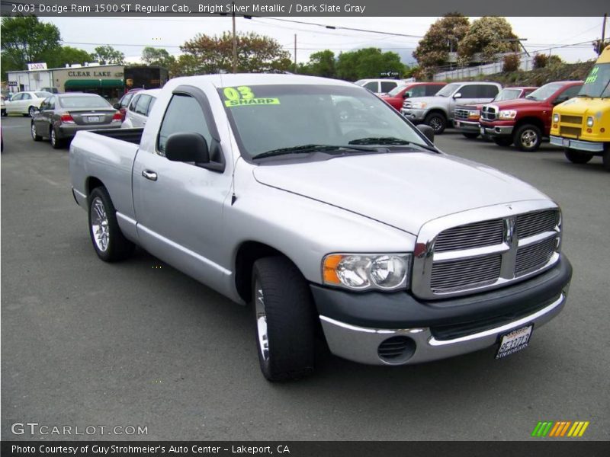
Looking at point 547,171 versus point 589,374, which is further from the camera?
point 547,171

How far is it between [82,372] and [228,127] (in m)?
1.87

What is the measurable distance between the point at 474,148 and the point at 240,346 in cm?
1497

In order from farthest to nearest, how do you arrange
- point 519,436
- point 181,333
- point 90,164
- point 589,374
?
point 90,164
point 181,333
point 589,374
point 519,436

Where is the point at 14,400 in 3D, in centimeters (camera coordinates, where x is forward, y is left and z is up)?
(341, 170, -100)

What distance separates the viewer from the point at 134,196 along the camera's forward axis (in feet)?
16.5

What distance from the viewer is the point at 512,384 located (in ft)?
11.7

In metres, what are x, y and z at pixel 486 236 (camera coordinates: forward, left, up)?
(3.16, -0.98, -0.04)

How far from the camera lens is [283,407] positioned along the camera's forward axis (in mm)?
3330

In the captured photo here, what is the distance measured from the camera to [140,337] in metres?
4.25

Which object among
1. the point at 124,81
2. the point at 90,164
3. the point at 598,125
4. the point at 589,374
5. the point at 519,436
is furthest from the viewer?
the point at 124,81

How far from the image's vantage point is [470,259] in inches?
122

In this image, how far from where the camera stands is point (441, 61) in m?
57.2

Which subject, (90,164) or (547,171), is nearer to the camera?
(90,164)

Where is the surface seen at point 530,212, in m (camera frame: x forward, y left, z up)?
(3.35, -1.29, 0.09)

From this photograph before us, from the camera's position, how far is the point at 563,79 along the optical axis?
2934cm

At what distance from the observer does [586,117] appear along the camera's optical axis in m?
12.2

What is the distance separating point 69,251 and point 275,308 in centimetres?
408

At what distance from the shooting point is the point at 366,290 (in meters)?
3.01

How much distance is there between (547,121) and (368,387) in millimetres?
14491

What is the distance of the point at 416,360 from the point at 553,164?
1221 centimetres

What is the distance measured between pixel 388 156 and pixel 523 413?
183 centimetres

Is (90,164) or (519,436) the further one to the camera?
(90,164)
